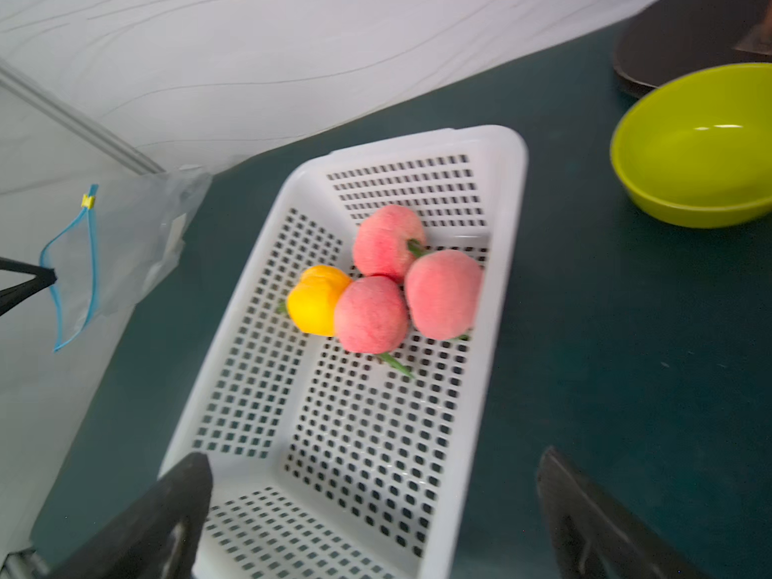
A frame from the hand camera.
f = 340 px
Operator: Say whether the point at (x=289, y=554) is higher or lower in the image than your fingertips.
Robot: lower
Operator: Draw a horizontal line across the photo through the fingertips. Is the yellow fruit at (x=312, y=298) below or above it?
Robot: above
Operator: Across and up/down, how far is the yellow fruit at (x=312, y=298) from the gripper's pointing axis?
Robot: left: 2.1 in, down: 3.0 in
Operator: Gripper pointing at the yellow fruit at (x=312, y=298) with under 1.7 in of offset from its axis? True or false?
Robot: false
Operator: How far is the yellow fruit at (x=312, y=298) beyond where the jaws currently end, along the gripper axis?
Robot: about 9.2 in
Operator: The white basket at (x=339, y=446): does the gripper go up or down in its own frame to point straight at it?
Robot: down
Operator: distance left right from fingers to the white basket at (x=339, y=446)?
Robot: left: 1.0 in
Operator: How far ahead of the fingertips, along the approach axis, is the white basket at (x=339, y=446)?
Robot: about 6.6 in
